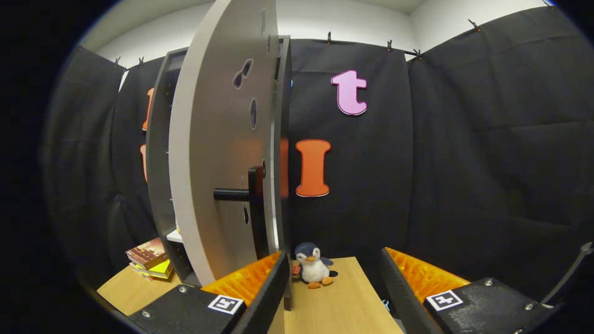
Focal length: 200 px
- 200 centimetres — is point (305, 181) closer than that to the camera? Return JSON.
- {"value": true}
- The small penguin plush at pixel (311, 266): more than 100 centimetres from the lens or not? Return JSON.
- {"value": false}
- Is point (477, 160) more than 200 centimetres from where the picture was taken? Return JSON.
- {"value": false}
- Looking at this photo, would you say point (406, 215) is nearer to the camera than point (463, 85)? Return JSON.
- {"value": false}
- Find the distance between point (400, 122) and the camera. I need it in cm. Return JSON.
- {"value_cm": 104.7}
- So how far away from us is point (488, 114) in this picture? I need it in cm. Return JSON.
- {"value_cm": 58.5}
- How far would I have to move to get from point (488, 114) to the small penguin plush at pixel (311, 266) in a straight line? I need it in cm. Return JSON.
- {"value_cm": 108.6}
- What is the distance between point (400, 122) and point (406, 215), measured point to point? I need it in cm. Return JSON.
- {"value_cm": 64.5}
